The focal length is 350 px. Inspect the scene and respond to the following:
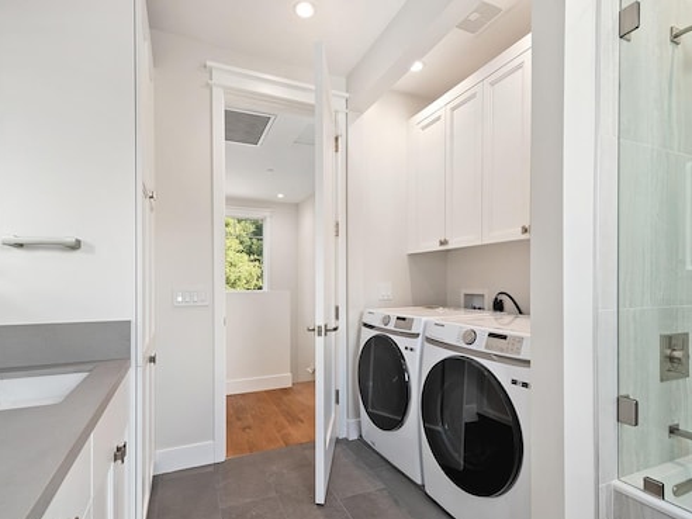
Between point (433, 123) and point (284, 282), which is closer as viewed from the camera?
point (433, 123)

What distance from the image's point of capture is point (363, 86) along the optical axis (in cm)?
240

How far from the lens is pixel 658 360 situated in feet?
4.12

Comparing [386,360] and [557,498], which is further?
[386,360]

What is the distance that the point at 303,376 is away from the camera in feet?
14.7

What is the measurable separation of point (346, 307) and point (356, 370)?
0.46 m

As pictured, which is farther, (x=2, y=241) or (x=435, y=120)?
(x=435, y=120)

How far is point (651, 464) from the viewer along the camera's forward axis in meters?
1.18

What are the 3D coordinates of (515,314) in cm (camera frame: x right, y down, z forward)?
(102, 33, 218)

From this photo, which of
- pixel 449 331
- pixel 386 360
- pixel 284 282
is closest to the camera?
pixel 449 331

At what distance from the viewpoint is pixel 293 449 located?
2382mm

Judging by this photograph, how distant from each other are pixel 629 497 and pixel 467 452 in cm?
59

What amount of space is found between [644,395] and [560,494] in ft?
1.47

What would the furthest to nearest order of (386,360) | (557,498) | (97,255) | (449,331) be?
(386,360), (449,331), (97,255), (557,498)

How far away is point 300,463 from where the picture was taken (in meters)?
2.19

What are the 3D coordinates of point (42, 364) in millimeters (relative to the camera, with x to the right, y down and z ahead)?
(-1095, 381, 1220)

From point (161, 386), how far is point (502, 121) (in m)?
2.44

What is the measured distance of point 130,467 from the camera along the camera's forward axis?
1342 millimetres

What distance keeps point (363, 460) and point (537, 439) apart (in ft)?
4.48

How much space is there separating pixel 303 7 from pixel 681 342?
228 cm

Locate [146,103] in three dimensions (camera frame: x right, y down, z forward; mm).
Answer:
(-932, -727, 1625)

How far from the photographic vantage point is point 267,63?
239cm

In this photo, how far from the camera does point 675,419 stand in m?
1.27
